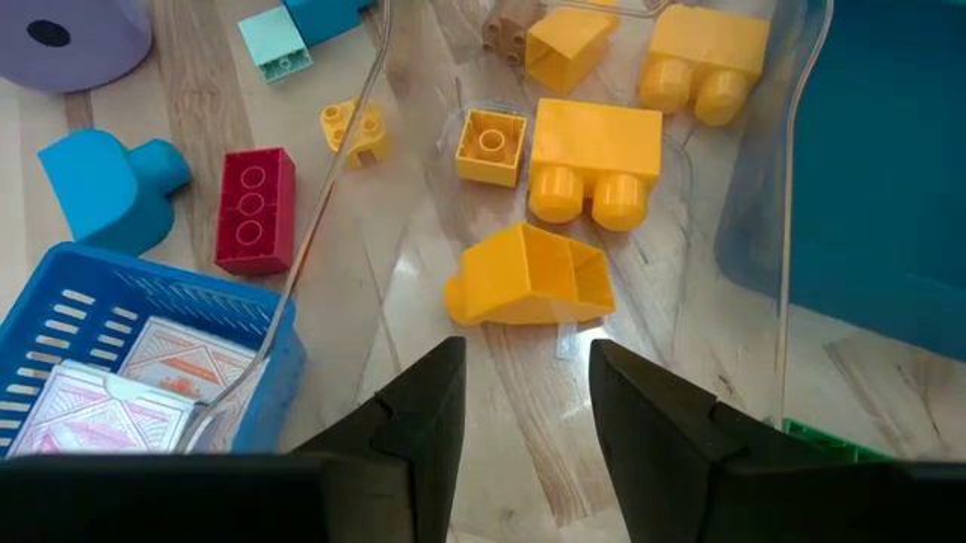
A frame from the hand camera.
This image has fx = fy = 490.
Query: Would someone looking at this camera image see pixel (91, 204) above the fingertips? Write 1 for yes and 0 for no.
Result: 1
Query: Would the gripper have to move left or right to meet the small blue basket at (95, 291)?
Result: left
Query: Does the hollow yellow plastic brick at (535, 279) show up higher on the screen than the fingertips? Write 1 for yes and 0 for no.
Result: 1
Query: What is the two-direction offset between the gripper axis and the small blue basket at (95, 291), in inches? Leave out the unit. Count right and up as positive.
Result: (-7.4, -1.1)
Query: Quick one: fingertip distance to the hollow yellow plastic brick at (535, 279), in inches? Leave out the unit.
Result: 3.6
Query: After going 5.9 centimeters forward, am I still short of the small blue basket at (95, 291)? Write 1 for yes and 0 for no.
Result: 1
